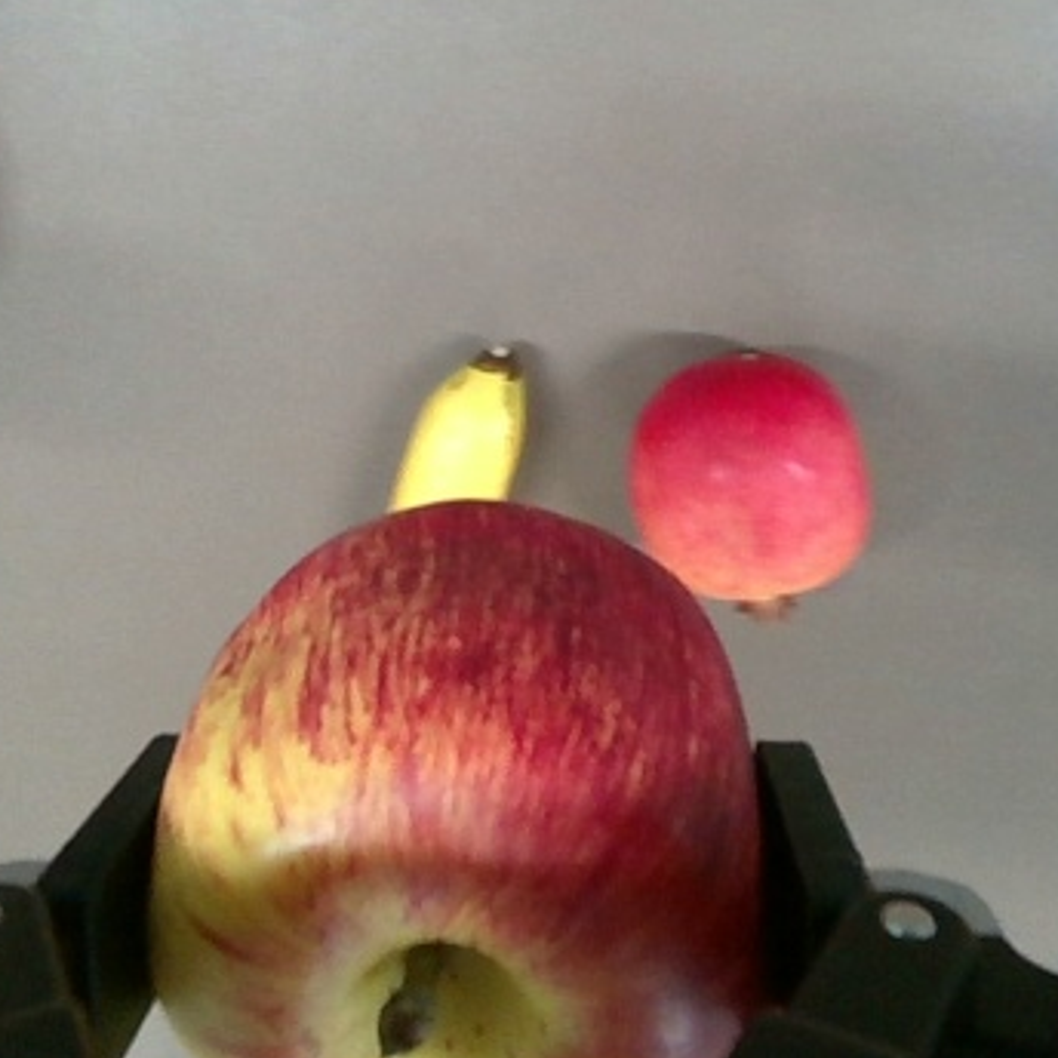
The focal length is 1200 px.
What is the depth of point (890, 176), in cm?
39.1
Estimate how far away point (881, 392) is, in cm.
41.0
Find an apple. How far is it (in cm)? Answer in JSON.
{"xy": [459, 828], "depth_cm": 11.2}
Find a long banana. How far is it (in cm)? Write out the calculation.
Location: (465, 444)
Endpoints: (419, 418), (520, 448)
Size in the image = sqrt((520 - 419)^2 + (448 - 418)^2) = 105 px
Real size ≈ 3.4 cm
Distance = focal length * real size / size in the image = 1200 * 3.4 / 105 = 38.9 cm
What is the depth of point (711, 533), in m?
0.352
